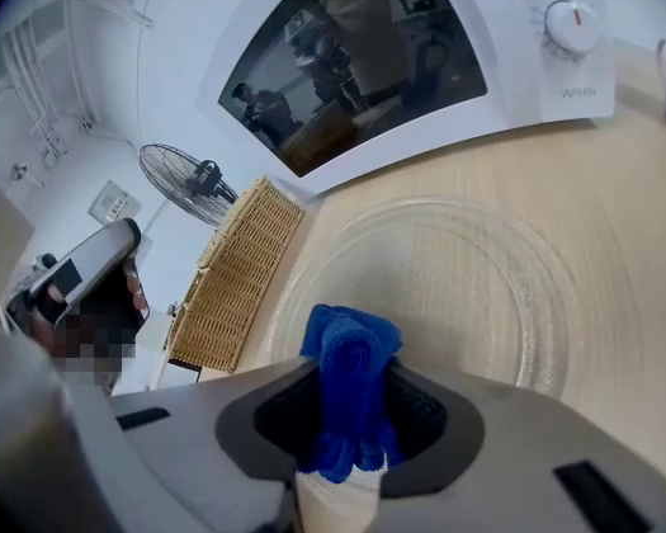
Operator: The spot at pixel column 282, row 310 and the folded blue cloth at column 352, row 376: which one is nearer to the camera?
Options: the spot at pixel column 282, row 310 | the folded blue cloth at column 352, row 376
Robot: the folded blue cloth at column 352, row 376
Operator: Estimate the distance between the camera and the spot at pixel column 515, row 177.
Options: 16.4 cm | 11.0 cm | 5.0 cm | 7.4 cm
Robot: 11.0 cm
Operator: distance camera the spot at pixel column 346, row 111
Options: 9.5 cm | 17.2 cm
Robot: 17.2 cm
Operator: The spot at pixel column 246, row 206 closer than the spot at pixel column 378, row 292?
Options: No | Yes
Robot: No
